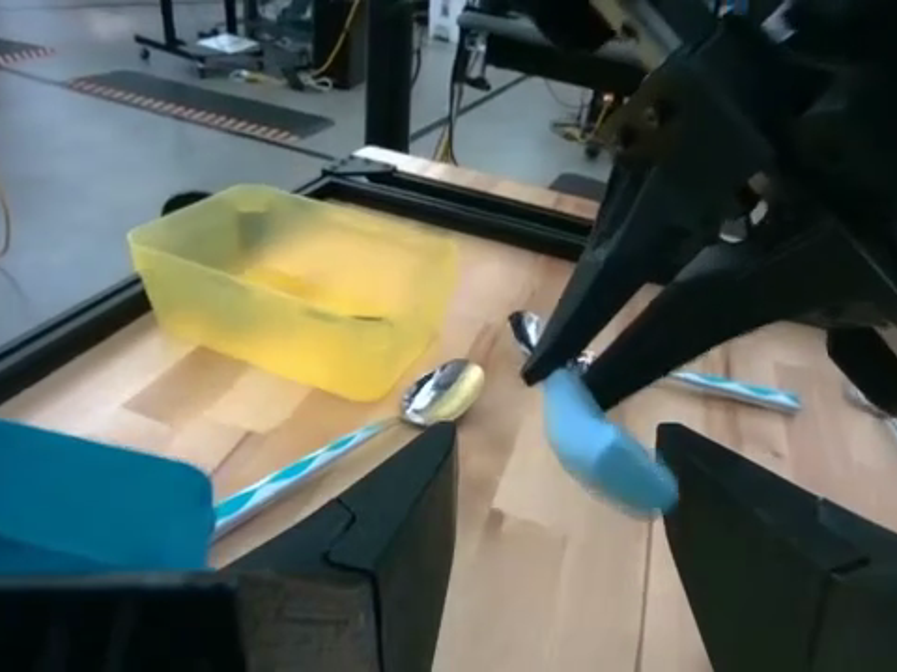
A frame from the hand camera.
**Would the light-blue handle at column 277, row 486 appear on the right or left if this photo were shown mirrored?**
Right

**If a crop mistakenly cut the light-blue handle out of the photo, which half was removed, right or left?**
Left

